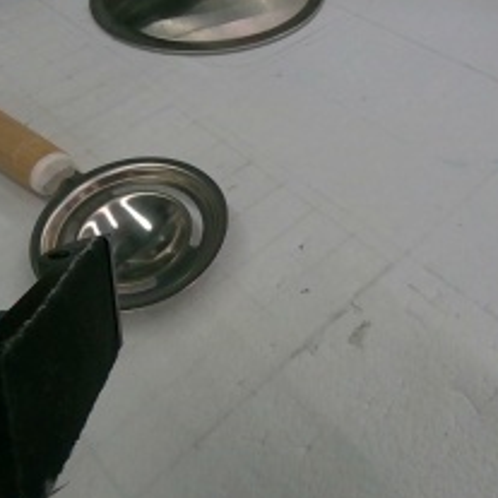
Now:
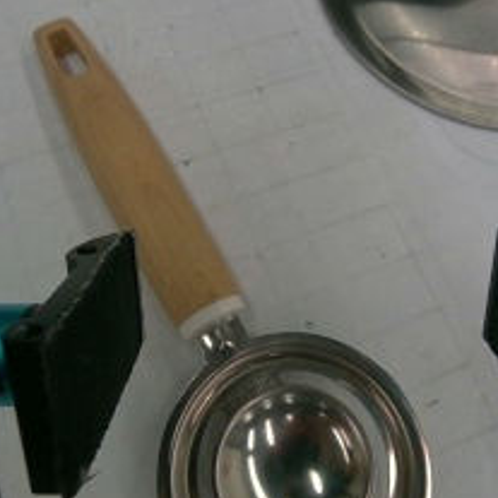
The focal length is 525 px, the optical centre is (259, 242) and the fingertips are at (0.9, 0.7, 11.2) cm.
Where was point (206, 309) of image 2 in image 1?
[43, 159]
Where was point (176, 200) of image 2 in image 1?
[13, 121]
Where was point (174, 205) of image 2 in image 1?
[12, 123]
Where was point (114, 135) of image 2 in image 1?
out of view
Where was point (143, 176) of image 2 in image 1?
out of view
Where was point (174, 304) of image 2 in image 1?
[22, 167]
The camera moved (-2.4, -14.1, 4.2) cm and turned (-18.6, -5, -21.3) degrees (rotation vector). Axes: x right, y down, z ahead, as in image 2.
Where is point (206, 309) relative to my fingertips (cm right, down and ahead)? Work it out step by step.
Match in image 1: (43, 159)
Lens distortion: small
Without the rotation = (43, 159) rotated by (18.6, 5, 21.3) degrees = (151, -99)
Disparity in y = -99 - 309 = -408 px
Pixels from centre = -99 - 242 = -341 px
Depth = (focal length * move down - pixels from centre * move ahead) / disparity = (525 * (-14.1) - (-341) * 4.2) / (-408) = (-7402.5 - (-1432.2)) / (-408) = -5970.3 / (-408) = 14.6 cm
Right of the camera = (x - centre x) * depth / focal length = (206 - 259) * 14.6 / 525 = -1.5 cm
Down from the camera = (y - centre y) * depth / focal length = (309 - 242) * 14.6 / 525 = 1.9 cm
Offset = (right, down, depth) - fingertips = (-1.5, 1.9, 14.6) - (0.9, 0.7, 11.2) = (-2.4, 1.2, 3.4) cm
If I closed now, would that point be between the fingertips? no
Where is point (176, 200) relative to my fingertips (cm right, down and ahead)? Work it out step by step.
Match in image 1: (13, 121)
Lens distortion: small
Without the rotation = (13, 121) rotated by (18.6, 5, 21.3) degrees = (132, -158)
Disparity in y = -158 - 200 = -358 px
Pixels from centre = -158 - 242 = -400 px
Depth = (focal length * move down - pixels from centre * move ahead) / disparity = (525 * (-14.1) - (-400) * 4.2) / (-358) = (-7402.5 - (-1680)) / (-358) = -5722.5 / (-358) = 16.0 cm
Right of the camera = (x - centre x) * depth / focal length = (176 - 259) * 16.0 / 525 = -2.5 cm
Down from the camera = (y - centre y) * depth / focal length = (200 - 242) * 16.0 / 525 = -1.3 cm
Offset = (right, down, depth) - fingertips = (-2.5, -1.3, 16.0) - (0.9, 0.7, 11.2) = (-3.4, -2.0, 4.8) cm
If I closed now, would that point be between the fingertips? no
